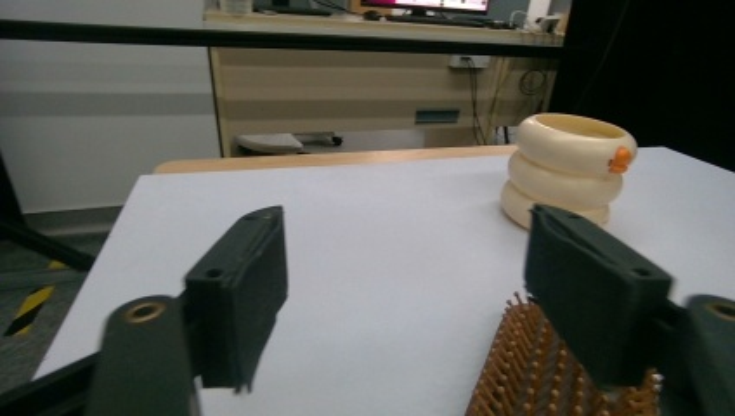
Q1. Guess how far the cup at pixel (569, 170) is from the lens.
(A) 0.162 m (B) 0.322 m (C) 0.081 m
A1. (B) 0.322 m

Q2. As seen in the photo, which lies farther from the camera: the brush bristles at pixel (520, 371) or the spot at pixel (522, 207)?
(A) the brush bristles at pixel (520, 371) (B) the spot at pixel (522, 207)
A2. (B) the spot at pixel (522, 207)

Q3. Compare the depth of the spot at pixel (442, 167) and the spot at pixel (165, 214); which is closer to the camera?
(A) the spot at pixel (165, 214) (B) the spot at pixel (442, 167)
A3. (A) the spot at pixel (165, 214)

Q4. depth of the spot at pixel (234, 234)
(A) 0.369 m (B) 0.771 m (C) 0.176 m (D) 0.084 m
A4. (D) 0.084 m

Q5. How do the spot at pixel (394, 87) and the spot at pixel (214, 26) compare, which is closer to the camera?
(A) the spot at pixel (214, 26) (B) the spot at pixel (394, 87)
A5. (A) the spot at pixel (214, 26)

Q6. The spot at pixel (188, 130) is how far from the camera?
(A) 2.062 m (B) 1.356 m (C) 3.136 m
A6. (B) 1.356 m

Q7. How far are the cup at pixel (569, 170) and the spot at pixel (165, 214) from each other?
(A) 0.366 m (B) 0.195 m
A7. (A) 0.366 m

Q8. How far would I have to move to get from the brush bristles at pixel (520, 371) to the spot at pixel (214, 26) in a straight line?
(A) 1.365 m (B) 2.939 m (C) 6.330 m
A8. (A) 1.365 m

